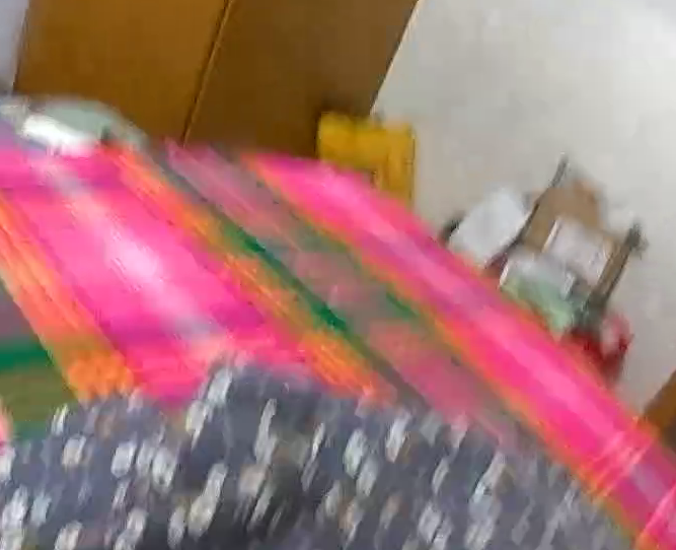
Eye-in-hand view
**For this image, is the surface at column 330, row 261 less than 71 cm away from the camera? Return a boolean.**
True

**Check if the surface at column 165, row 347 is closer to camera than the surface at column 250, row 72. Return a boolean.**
True

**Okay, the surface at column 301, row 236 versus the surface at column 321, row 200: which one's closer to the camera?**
The surface at column 301, row 236

